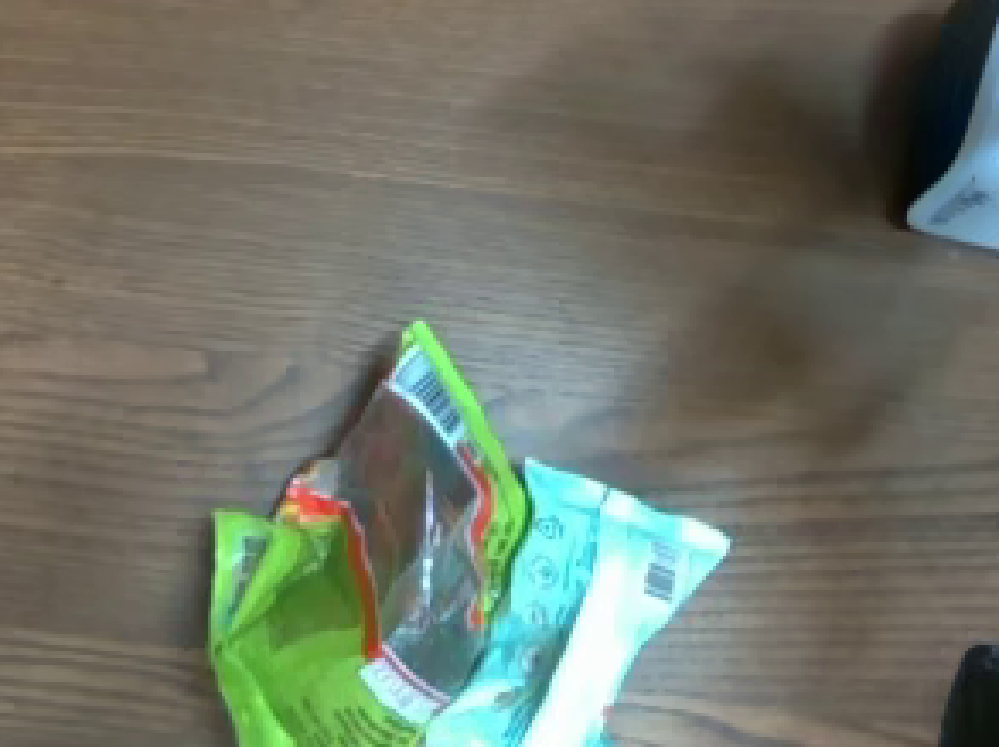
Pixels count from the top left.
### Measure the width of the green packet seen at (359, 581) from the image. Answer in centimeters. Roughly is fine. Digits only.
10

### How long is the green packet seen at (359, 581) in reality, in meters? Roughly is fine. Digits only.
0.14

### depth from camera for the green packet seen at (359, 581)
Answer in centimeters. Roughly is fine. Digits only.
41

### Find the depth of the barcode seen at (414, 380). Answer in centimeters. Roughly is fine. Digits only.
43

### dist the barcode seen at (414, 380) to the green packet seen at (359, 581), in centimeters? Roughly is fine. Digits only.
8

